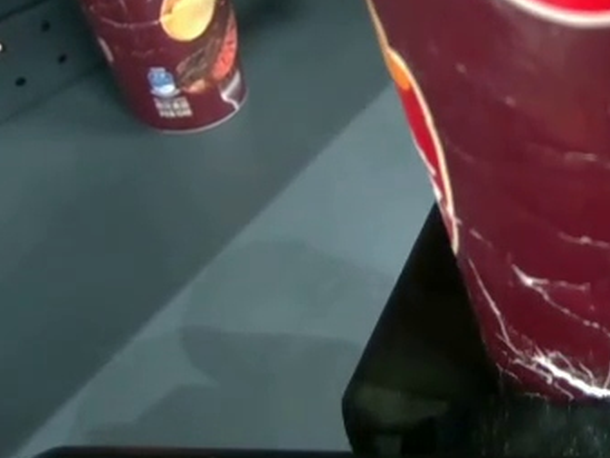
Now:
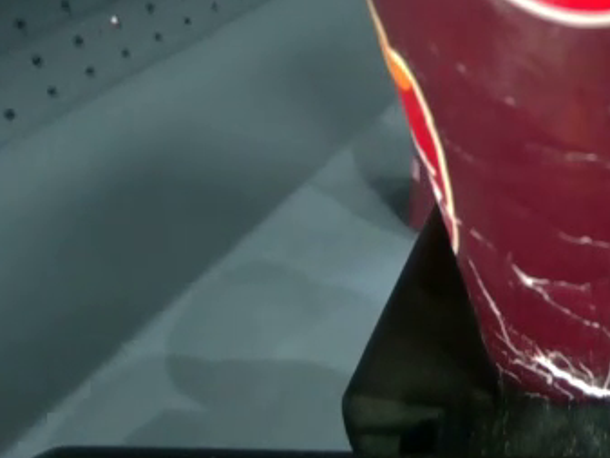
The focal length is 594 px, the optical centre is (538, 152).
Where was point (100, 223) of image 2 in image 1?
[102, 204]
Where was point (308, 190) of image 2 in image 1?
[313, 166]
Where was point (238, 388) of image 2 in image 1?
[252, 367]
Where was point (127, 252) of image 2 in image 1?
[132, 233]
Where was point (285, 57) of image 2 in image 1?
[282, 29]
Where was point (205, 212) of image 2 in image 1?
[209, 190]
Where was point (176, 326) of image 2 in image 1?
[186, 306]
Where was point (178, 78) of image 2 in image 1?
hidden
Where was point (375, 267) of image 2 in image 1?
[385, 241]
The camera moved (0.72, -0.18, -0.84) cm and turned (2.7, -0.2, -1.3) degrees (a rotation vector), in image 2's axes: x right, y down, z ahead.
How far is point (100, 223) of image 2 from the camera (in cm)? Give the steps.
In image 1: (102, 204)
Lens distortion: too large to triangulate
Estimated depth ≈ 31.0 cm
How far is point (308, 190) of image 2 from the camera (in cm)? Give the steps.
In image 1: (313, 166)
Lens distortion: small
Corrected for the turn = (313, 166) rotated by (-2.7, 0.2, 1.3) degrees = (314, 189)
Parallax in x = 314 - 308 = 6 px, too small to triangulate
Estimated depth ≈ 36.2 cm
